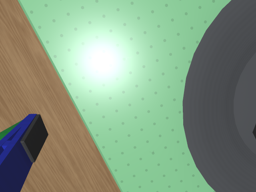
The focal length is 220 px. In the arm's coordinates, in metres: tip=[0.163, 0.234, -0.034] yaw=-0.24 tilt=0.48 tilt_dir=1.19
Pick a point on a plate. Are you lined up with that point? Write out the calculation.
Plate: at (249, 82)
Spot straight below the gripper: (144, 99)
Offset right in the image ≈ 0.077 m
Offset up in the image ≈ 0.012 m
Image right, in the arm's axes = (cos(yaw), sin(yaw)) = (cos(-0.24), sin(-0.24)) = (0.971, -0.238)
Image up, in the arm's axes = (-sin(yaw), cos(yaw)) = (0.238, 0.971)
Move = offset right × image right + offset up × image up = 0.077 × (0.971, -0.238) + 0.012 × (0.238, 0.971) = (0.078, -0.007) m
Goal = tip + move = (0.163, 0.234) + (0.078, -0.007) = (0.241, 0.227) m
Distance to move = √(0.078² + (-0.007)²) = 0.078 m
Lined up (within 0.02 m)? 0.078 ≥ 0.02, so no
